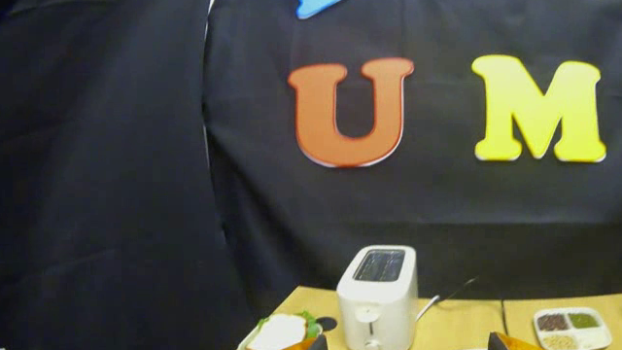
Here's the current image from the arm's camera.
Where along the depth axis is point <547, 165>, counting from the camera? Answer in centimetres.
~56.6 centimetres.
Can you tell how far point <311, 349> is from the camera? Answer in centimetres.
~12.2 centimetres.
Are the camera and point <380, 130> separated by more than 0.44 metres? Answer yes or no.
Yes.
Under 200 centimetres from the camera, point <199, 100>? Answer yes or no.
Yes.
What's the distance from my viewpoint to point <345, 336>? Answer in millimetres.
~500 millimetres.
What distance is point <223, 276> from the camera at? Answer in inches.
~33.9 inches.
